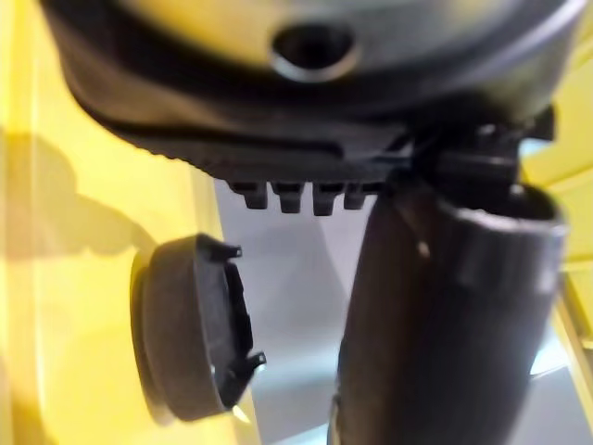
farthest of pixel (x=123, y=85) and pixel (x=60, y=308): pixel (x=60, y=308)
pixel (x=9, y=137) depth from viewpoint (cm): 12.3
pixel (x=384, y=183) range from camera (cm): 7.0
z offset pixel (x=98, y=348) from pixel (x=300, y=188) (cm): 4.1
pixel (x=498, y=338) z-depth (cm): 4.2
